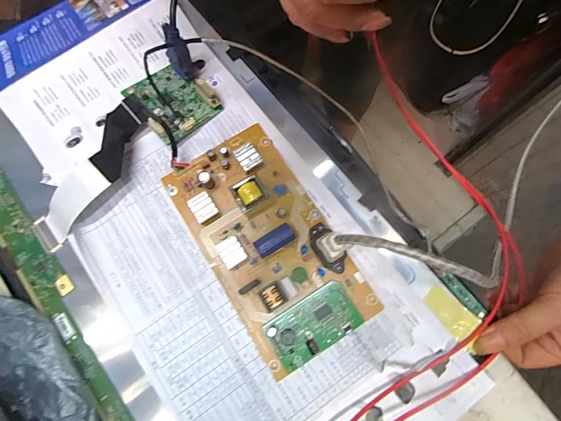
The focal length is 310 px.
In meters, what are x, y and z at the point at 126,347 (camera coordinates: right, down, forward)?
(-0.136, 0.120, 0.277)

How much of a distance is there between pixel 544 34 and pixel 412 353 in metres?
1.164

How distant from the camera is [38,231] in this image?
307 mm

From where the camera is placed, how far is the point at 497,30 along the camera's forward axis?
82.7 cm

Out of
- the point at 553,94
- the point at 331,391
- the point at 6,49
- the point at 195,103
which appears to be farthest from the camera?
the point at 553,94

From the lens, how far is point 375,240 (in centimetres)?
20.5

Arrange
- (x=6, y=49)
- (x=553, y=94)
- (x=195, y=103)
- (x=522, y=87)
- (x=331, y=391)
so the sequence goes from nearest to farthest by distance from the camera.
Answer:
1. (x=331, y=391)
2. (x=195, y=103)
3. (x=6, y=49)
4. (x=553, y=94)
5. (x=522, y=87)

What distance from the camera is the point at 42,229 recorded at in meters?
0.307

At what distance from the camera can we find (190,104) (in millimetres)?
326

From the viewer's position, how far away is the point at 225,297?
0.287m

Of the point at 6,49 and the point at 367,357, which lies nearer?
the point at 367,357

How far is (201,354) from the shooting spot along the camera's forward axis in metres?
0.276

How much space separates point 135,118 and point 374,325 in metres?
0.300

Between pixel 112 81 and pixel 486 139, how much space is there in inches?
41.65

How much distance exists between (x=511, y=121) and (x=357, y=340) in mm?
914

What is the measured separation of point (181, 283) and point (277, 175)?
13.6cm

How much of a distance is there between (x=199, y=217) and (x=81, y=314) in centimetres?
14.0

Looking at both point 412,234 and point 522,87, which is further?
point 522,87

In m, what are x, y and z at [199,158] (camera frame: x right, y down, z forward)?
(-0.081, -0.052, 0.312)

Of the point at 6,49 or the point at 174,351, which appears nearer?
the point at 174,351

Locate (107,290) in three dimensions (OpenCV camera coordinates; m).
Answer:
(-0.160, 0.074, 0.290)

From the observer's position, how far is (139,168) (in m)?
0.314

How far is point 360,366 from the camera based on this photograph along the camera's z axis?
26.8 cm
